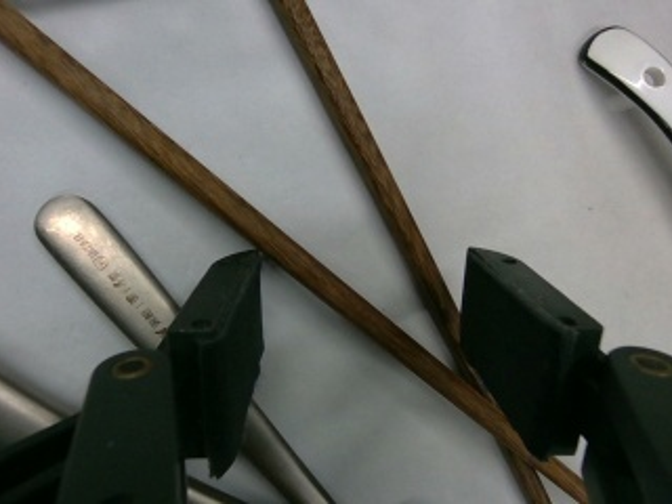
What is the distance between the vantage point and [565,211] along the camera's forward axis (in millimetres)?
136

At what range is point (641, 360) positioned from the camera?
66 millimetres

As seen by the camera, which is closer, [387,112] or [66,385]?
[66,385]

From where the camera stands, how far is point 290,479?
10.6cm

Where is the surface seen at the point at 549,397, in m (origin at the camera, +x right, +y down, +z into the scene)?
(0.032, 0.022, 0.069)

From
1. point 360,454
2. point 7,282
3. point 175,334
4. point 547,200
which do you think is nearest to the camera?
point 175,334

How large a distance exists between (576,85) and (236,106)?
0.339 feet

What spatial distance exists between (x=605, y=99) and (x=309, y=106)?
0.096 meters

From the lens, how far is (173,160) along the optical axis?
102 mm

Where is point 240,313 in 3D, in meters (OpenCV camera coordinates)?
(-0.015, 0.010, 0.072)

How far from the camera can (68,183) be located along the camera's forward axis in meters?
0.096

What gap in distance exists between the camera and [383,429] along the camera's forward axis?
0.115 meters

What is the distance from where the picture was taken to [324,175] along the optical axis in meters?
0.114

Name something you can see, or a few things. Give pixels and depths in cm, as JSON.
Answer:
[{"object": "crossed chopsticks", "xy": [303, 257], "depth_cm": 10.9}]

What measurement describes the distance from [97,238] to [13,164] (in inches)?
0.89

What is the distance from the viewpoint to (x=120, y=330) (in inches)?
3.83

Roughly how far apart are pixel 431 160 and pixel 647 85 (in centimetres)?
7.0

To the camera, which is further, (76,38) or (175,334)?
(76,38)
